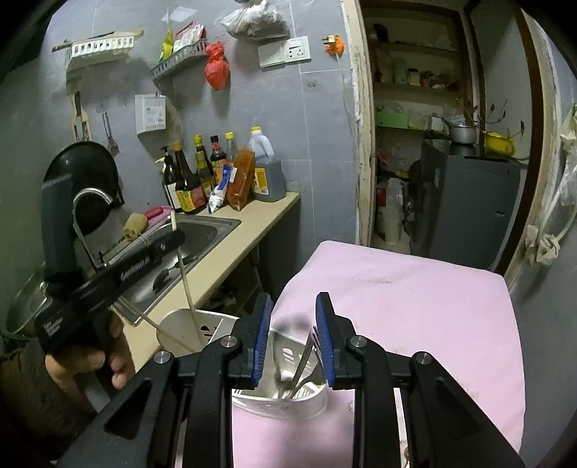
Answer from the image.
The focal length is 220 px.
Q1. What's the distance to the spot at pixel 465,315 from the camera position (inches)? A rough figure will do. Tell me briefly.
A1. The spot at pixel 465,315 is at a depth of 11 inches.

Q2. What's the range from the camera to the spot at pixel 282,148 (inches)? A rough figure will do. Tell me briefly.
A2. The z-distance from the camera to the spot at pixel 282,148 is 28 inches.

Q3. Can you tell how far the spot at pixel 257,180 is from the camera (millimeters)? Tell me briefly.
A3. The spot at pixel 257,180 sits 702 millimeters from the camera.

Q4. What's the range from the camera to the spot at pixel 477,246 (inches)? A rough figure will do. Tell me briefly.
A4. From where the picture was taken, the spot at pixel 477,246 is about 36 inches away.

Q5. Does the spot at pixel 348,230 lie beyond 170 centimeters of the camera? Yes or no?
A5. No

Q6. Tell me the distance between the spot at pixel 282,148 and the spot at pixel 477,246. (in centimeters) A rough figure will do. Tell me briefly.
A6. From the spot at pixel 282,148 to the spot at pixel 477,246 it is 113 centimeters.

